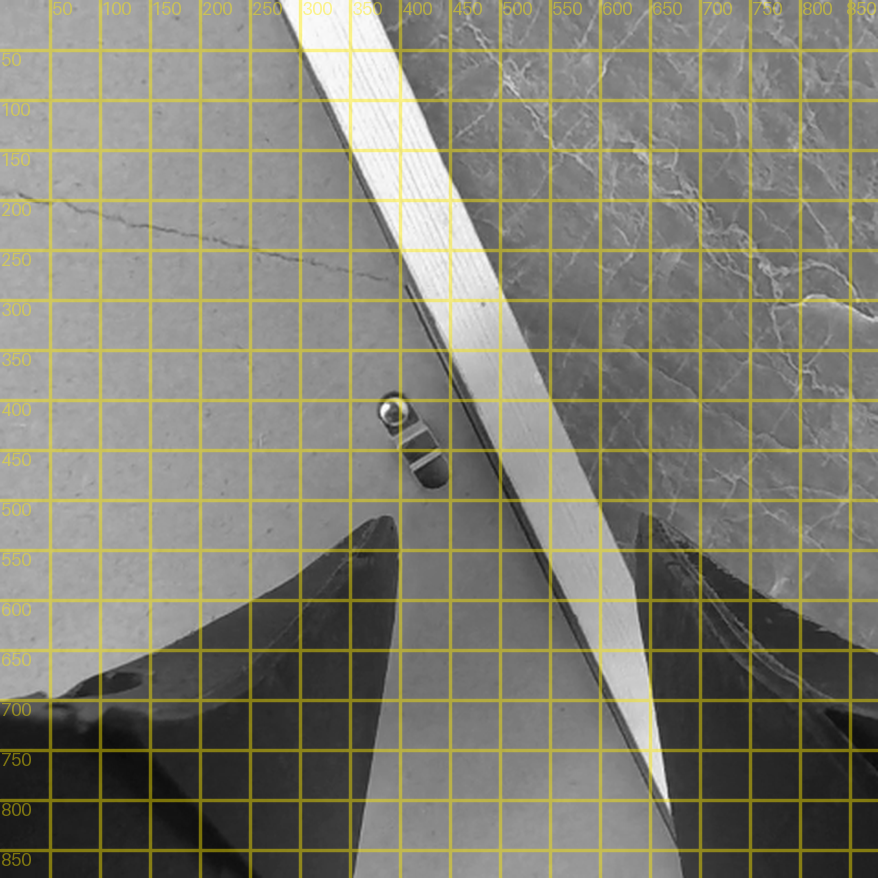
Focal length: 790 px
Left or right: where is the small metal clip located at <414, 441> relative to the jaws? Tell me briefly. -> Left, as far as I can tell.
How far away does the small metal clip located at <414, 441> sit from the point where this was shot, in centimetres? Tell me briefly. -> It's roughly 16.9 cm from the lens.
